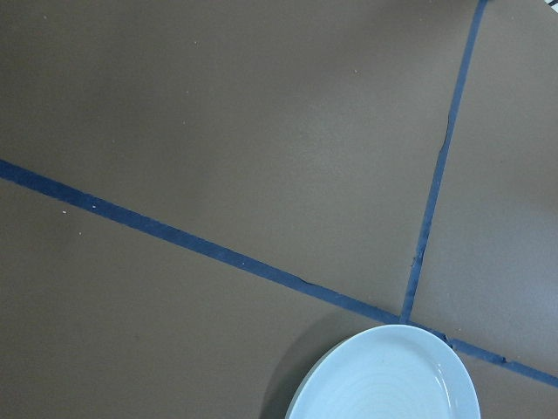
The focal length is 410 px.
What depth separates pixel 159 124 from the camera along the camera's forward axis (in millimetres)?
271

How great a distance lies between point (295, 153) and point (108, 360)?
0.190m

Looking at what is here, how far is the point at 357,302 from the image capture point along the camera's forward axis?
0.322m

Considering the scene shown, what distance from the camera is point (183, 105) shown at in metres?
0.279

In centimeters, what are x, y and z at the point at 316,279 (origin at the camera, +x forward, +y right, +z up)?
(30.9, 2.8, -5.2)

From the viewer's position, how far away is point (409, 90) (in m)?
0.364

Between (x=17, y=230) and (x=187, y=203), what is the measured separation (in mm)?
99

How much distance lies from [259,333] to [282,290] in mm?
34

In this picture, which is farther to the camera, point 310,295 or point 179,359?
point 310,295

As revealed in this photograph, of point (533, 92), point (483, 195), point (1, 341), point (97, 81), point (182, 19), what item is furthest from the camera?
point (533, 92)

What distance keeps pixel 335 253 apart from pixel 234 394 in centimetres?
12.5

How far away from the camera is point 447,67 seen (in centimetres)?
38.6

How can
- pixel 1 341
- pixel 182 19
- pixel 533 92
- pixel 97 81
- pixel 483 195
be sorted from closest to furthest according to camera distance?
1. pixel 1 341
2. pixel 97 81
3. pixel 182 19
4. pixel 483 195
5. pixel 533 92

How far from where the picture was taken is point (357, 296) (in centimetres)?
32.3

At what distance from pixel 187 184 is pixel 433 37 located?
27.6 cm

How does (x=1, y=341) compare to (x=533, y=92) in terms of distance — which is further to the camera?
(x=533, y=92)

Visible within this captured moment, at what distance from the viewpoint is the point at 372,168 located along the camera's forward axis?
13.38 inches

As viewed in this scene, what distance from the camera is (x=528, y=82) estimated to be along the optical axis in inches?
17.07

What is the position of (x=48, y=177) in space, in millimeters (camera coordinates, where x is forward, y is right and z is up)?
(242, -138, 20)

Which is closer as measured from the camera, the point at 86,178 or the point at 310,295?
the point at 86,178

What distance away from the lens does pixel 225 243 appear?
282 millimetres

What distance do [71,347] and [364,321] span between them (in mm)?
208

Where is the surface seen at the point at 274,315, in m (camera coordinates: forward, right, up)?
(0.292, -0.004, -0.075)
